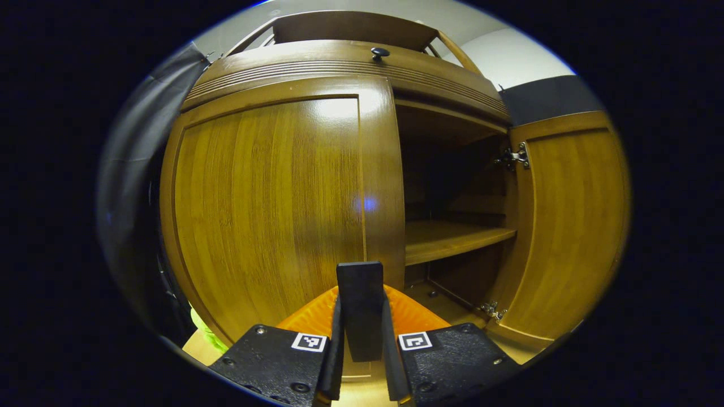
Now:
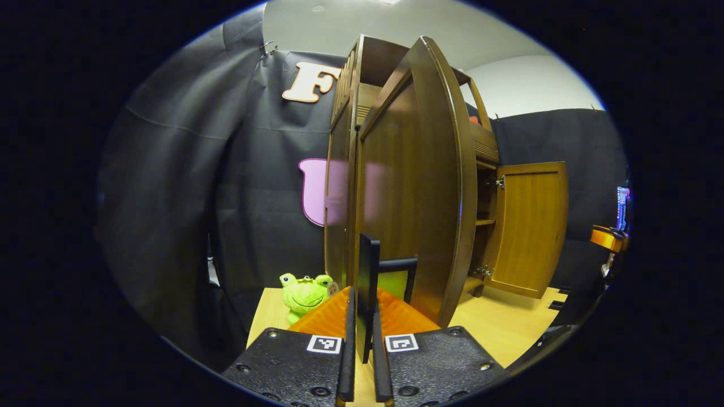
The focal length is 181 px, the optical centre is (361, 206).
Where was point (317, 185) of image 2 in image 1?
hidden
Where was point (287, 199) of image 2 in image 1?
hidden
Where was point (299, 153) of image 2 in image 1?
hidden
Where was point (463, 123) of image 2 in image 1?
moved
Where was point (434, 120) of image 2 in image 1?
moved
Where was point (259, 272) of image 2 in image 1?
hidden
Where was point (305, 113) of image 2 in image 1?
hidden
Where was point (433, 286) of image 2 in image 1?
on the gripper
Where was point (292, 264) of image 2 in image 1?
hidden
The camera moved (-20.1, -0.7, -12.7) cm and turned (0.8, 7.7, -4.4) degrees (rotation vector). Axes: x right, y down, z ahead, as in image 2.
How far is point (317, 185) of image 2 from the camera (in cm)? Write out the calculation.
Match in image 1: hidden, so can't triangulate
Estimated depth: about 62.7 cm
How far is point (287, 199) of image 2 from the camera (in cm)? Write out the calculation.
Match in image 1: hidden, so can't triangulate
Estimated depth: about 60.3 cm
